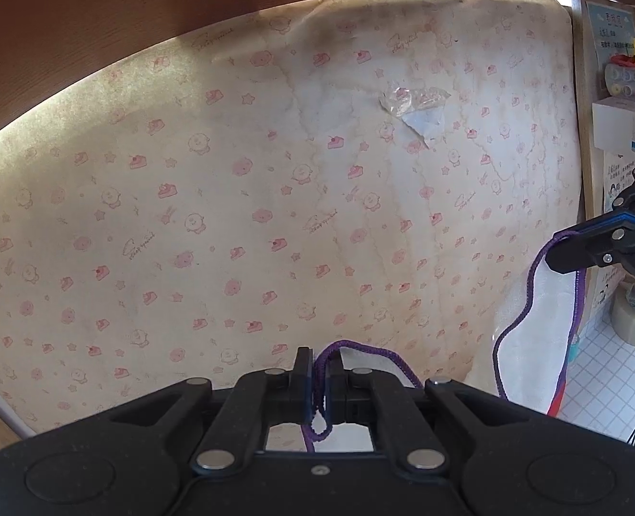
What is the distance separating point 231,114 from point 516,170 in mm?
228

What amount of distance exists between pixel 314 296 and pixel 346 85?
0.134 metres

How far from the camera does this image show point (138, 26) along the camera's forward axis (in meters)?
0.127

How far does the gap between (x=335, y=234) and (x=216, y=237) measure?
0.073 meters

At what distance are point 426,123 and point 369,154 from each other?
1.84 inches

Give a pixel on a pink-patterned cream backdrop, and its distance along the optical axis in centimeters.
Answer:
(251,207), 20.3 centimeters

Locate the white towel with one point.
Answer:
(537, 337)

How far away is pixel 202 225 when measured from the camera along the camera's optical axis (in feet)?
0.651

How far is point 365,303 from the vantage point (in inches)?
9.85

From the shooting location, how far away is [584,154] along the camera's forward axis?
0.898 feet

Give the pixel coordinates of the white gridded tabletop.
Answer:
(624, 399)

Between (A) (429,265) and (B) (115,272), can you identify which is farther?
(A) (429,265)

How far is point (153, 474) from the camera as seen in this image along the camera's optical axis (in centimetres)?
5.0

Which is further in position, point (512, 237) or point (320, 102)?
point (512, 237)

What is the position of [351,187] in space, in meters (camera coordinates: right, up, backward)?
(0.020, 0.043, -0.215)

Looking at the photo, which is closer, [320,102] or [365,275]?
[320,102]

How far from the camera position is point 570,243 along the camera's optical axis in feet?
0.478

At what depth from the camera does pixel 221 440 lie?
2.51 inches

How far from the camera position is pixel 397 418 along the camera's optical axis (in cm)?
7.4

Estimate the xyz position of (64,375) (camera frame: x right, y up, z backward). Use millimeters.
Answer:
(-177, -80, -193)
